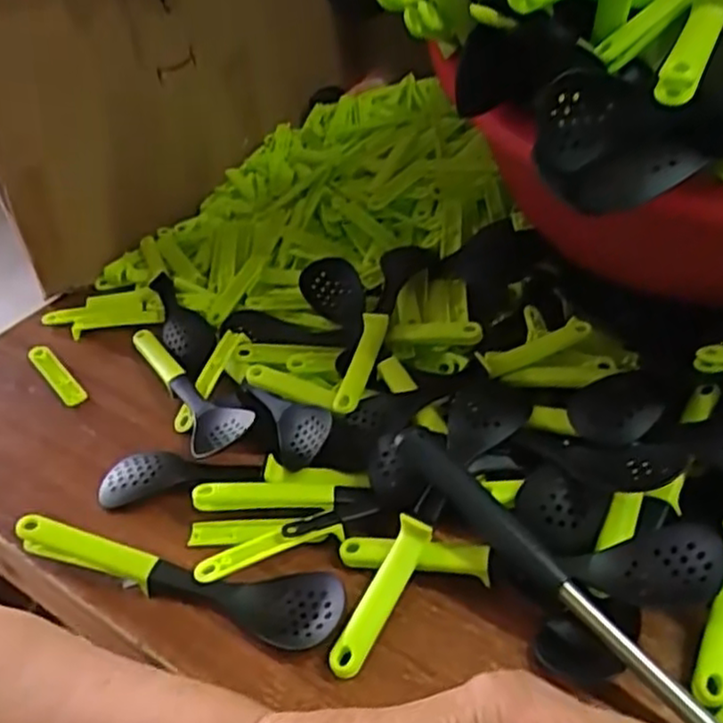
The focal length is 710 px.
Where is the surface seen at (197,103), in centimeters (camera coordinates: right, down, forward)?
(-17.1, -26.8, 73.9)

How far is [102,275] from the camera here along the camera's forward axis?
57.9cm

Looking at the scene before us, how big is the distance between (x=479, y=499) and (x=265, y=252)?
0.923 feet

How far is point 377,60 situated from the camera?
2.838ft

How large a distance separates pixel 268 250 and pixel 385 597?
30.3 cm

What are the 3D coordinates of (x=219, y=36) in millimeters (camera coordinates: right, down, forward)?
(-118, -269, 589)

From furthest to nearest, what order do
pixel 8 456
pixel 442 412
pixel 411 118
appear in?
pixel 411 118 → pixel 8 456 → pixel 442 412

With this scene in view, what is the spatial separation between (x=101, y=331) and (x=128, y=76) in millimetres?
272

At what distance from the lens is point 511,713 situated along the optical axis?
0.662ft

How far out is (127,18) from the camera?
0.512 m

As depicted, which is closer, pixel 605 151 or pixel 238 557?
pixel 605 151

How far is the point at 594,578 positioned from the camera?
0.325 metres

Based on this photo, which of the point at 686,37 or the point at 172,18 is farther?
the point at 172,18

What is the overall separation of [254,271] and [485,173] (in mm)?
190

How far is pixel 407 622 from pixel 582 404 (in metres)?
0.147

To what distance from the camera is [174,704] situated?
245mm

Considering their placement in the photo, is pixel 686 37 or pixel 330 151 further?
pixel 330 151

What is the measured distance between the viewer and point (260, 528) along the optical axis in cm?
38.2

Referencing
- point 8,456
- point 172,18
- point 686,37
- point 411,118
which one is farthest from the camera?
point 411,118

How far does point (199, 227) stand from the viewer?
0.589 metres

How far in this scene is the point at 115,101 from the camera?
0.727 metres

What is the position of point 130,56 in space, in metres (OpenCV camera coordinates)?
(-0.198, -0.261, 0.607)

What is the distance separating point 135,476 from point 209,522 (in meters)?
0.059
